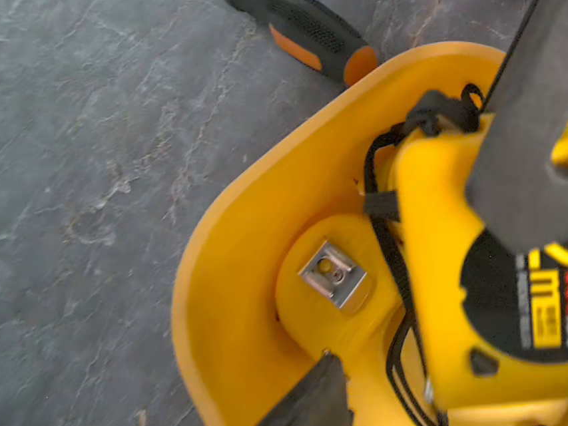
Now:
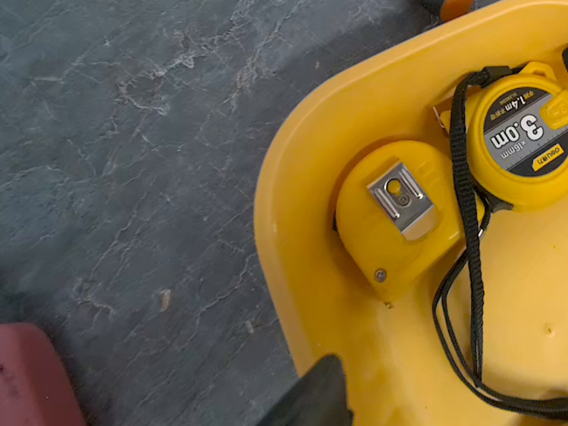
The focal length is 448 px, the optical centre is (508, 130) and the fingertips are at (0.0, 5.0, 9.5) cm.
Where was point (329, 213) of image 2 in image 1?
[270, 304]
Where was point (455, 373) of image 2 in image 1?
out of view
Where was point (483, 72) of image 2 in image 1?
[392, 131]
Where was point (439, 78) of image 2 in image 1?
[351, 147]
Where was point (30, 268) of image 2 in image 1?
[14, 421]
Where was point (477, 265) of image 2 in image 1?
[417, 322]
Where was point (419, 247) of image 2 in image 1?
[359, 318]
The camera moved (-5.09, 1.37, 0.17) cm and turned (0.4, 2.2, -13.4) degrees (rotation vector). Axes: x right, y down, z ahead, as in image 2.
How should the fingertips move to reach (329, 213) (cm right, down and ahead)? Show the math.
In image 1: (270, 304)
Lens distortion: small
Without the rotation = (270, 304) rotated by (-0.4, -2.2, 13.4) degrees = (212, 248)
Parallax in x = 212 - 329 = -117 px
Pixels from centre = 212 - 508 = -296 px
Depth = (focal length × move right - pixels from centre × move ahead) / parallax = (448 × (-5.09) - (-296) × 0.17) / (-117) = (-2280.32 - (-50.32)) / (-117) = -2230 / (-117) = 19.1 cm
Right of the camera ≈ -7.6 cm
Down from the camera ≈ 3.3 cm
Offset = (right, down, depth) - fingertips = (-7.6, 3.3, 19.1) - (0.0, 5.0, 9.5) = (-7.6, -1.7, 9.6) cm
Between the fingers? no
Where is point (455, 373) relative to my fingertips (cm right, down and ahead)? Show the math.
In image 1: out of view, so can't triangulate
Estimated depth ≈ 19.4 cm
Right of the camera ≈ -2.3 cm
Down from the camera ≈ 9.9 cm
Offset = (right, down, depth) - fingertips = (-2.3, 9.9, 19.4) - (0.0, 5.0, 9.5) = (-2.3, 4.9, 9.9) cm
Between the fingers? no
